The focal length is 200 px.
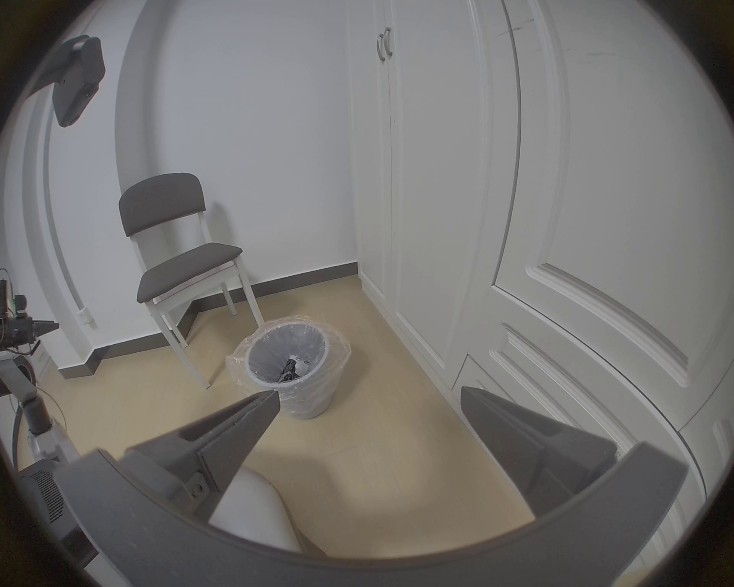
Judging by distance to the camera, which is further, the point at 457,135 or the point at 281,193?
the point at 281,193

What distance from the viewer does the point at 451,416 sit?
20.99 inches

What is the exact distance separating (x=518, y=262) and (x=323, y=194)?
104.6cm

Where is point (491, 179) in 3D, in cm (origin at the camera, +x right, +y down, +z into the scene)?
(20.7, -19.2, 26.6)

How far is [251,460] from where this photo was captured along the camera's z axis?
0.42 metres

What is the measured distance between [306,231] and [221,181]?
547 millimetres

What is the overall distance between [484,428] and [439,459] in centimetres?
55.1

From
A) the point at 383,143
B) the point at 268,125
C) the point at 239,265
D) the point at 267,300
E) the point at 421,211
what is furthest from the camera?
the point at 267,300

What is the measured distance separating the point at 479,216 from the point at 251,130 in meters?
1.11

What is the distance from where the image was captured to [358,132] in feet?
2.18

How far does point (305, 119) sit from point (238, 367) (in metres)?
1.15

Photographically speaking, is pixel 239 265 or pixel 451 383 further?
pixel 239 265

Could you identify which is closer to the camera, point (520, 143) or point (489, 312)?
point (520, 143)

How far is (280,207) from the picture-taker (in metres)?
0.98

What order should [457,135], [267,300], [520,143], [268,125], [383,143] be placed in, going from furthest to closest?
1. [267,300]
2. [268,125]
3. [383,143]
4. [457,135]
5. [520,143]

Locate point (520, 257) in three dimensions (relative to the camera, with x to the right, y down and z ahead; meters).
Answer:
(0.241, -0.060, 0.260)

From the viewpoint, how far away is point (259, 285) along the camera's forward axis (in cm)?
113.3

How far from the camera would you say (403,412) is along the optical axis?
565 mm

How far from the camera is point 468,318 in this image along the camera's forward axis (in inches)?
15.99

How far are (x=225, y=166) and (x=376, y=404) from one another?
1.26 metres

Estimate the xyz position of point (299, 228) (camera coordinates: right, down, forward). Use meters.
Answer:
(-0.385, -0.384, 1.078)

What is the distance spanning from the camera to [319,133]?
0.86 meters

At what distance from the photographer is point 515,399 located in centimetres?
29.8
